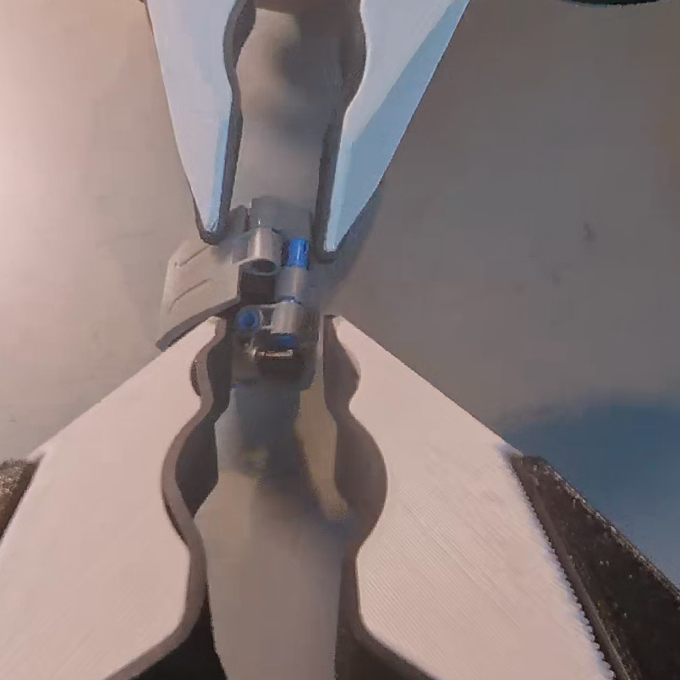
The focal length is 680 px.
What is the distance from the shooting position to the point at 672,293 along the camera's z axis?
0.735 ft

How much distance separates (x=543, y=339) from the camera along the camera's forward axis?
8.21 inches

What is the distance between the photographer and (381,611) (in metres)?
0.073

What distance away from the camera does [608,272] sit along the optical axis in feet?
0.739

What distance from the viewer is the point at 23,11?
248 mm
